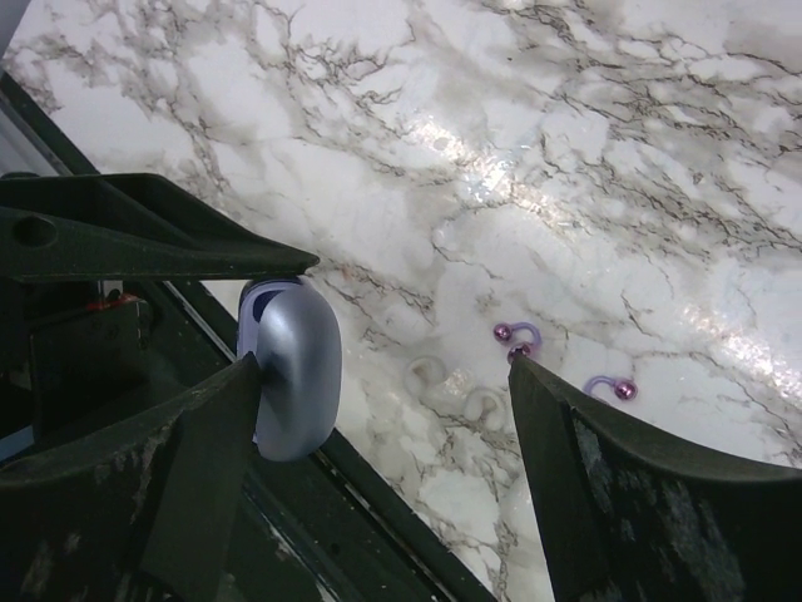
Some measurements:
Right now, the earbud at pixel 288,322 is three centimetres from the gripper tips.
